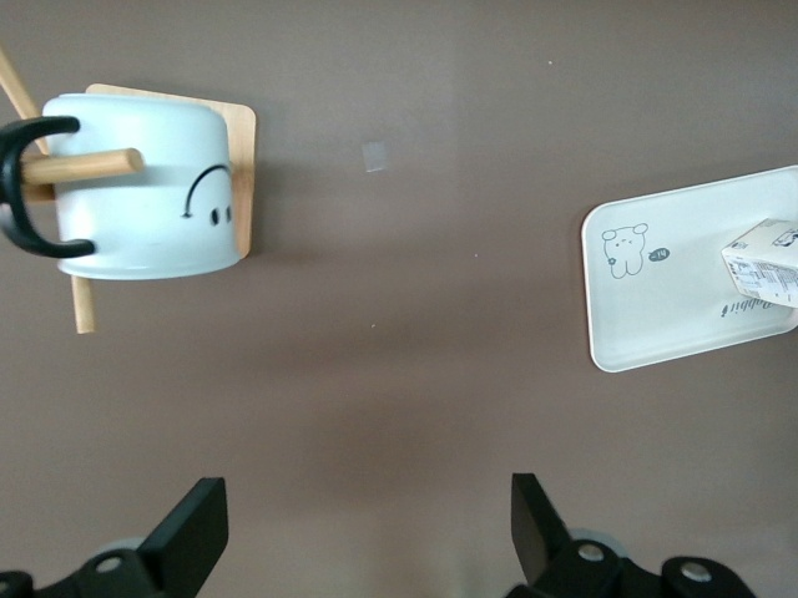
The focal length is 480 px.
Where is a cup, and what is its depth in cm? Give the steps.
Pixel: (158, 221)
Endpoints: (119, 96), (119, 279)
Size in the image = 279 - 96 = 183 px
True size ≈ 8.8 cm
Depth = focal length · true size / size in the image = 480 · 8.8 / 183 = 23.1 cm
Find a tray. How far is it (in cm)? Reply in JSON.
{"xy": [666, 302], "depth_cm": 61.3}
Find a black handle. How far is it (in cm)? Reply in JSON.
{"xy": [20, 133], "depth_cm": 20.5}
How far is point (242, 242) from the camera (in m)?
0.53
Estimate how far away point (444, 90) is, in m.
0.52
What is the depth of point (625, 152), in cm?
55.9
